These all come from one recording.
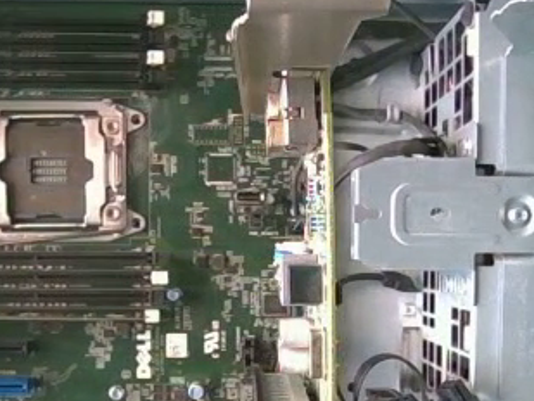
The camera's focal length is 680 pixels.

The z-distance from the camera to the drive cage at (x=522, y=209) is 0.30 meters.
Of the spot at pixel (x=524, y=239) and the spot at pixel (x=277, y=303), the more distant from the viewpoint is the spot at pixel (x=277, y=303).
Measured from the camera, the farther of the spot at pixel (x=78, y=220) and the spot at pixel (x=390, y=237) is the spot at pixel (x=78, y=220).
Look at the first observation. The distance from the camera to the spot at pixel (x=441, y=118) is 0.36 meters.
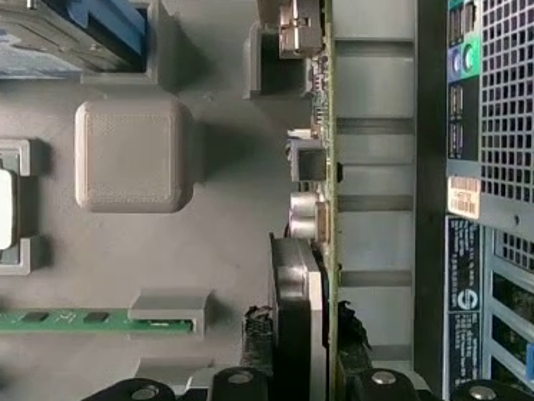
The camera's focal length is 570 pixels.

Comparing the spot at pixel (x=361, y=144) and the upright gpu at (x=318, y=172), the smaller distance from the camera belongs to the upright gpu at (x=318, y=172).
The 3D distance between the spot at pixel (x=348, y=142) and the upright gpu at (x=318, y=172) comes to 0.14 meters.
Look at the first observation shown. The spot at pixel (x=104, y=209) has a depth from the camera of 0.37 meters.
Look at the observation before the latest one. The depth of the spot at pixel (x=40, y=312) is 0.36 meters.
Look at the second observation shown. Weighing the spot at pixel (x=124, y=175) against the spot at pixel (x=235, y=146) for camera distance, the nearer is the spot at pixel (x=124, y=175).
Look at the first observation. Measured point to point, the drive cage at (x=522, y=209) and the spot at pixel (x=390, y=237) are 0.06 meters apart.
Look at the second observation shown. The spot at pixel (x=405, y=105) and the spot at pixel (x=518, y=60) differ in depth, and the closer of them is the spot at pixel (x=518, y=60).
